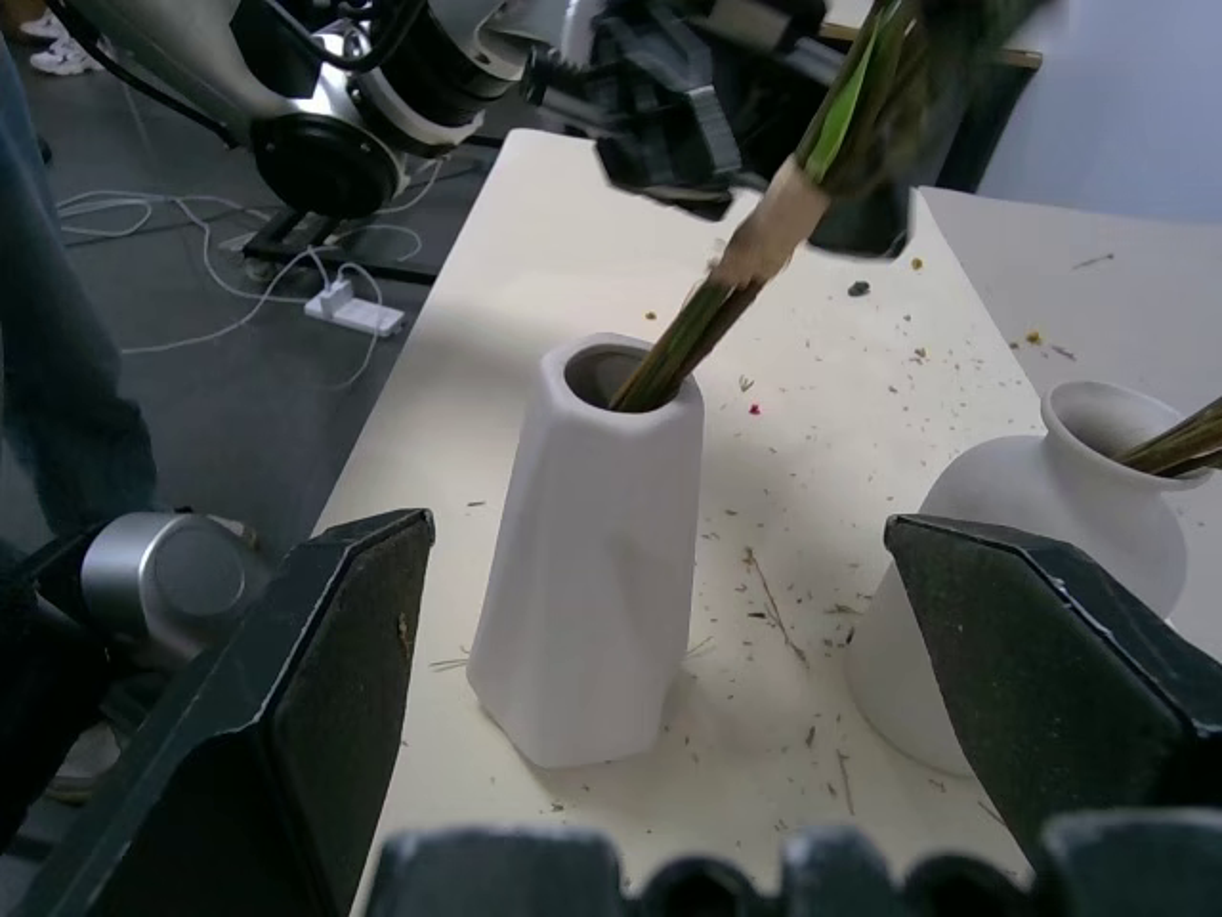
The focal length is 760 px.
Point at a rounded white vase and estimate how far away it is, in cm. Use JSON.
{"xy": [579, 648], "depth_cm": 21.4}
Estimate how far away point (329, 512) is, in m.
0.327
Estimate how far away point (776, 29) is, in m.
0.182
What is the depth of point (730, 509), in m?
0.355
